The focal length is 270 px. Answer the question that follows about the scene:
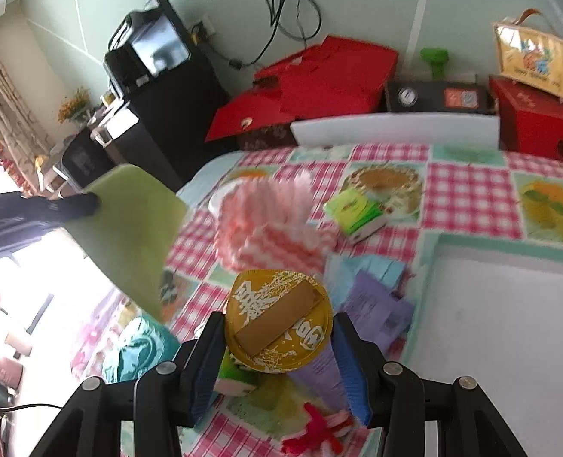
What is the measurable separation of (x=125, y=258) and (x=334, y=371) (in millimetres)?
175

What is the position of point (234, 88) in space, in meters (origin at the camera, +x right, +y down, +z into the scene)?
(-0.163, -0.502, 0.835)

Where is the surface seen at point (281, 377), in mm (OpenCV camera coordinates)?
(0, 127, 199)

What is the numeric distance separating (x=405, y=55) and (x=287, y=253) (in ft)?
2.073

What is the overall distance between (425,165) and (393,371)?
318mm

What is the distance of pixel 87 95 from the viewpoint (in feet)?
4.439

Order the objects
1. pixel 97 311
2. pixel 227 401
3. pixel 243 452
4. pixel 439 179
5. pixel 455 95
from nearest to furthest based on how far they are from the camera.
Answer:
pixel 243 452 → pixel 227 401 → pixel 439 179 → pixel 455 95 → pixel 97 311

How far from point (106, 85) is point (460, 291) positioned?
1868 mm

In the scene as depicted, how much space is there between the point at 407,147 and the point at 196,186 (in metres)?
0.414

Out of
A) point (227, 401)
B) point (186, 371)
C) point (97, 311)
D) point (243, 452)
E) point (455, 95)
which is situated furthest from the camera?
point (97, 311)

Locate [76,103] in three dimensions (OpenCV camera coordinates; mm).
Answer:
(-1445, -939, 1306)

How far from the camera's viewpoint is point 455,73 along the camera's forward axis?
1.535ft

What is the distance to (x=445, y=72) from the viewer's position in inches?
18.97

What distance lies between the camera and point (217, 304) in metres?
0.290

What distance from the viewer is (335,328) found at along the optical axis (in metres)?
0.106

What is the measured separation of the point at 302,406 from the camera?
17.4cm

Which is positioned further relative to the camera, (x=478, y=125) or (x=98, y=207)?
(x=478, y=125)

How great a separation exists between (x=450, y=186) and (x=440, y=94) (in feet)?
0.585

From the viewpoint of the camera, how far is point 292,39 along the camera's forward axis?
24.39 inches

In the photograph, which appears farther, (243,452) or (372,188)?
(372,188)

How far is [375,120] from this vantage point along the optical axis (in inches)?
16.18

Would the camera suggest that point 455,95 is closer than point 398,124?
Yes

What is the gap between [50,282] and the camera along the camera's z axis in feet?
4.006
